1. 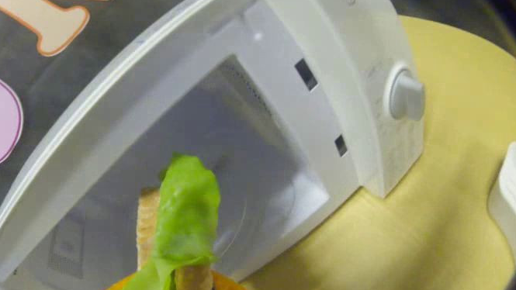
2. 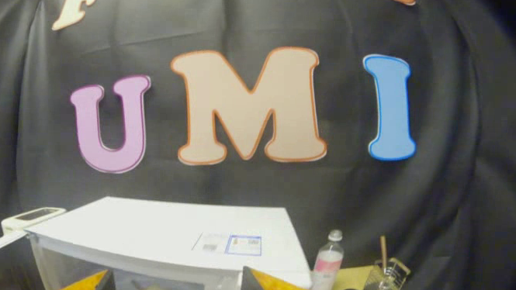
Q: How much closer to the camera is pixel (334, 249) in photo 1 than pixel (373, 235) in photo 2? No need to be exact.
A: 39 cm.
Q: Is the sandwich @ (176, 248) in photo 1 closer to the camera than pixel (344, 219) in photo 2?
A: Yes.
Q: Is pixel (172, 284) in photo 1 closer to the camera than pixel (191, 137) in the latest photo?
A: Yes.
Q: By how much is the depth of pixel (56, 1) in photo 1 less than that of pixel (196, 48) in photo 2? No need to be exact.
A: 36 cm.
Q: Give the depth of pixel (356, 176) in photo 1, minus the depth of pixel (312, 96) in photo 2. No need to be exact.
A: -36 cm.
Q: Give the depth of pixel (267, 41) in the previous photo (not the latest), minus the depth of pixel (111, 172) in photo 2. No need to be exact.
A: -49 cm.
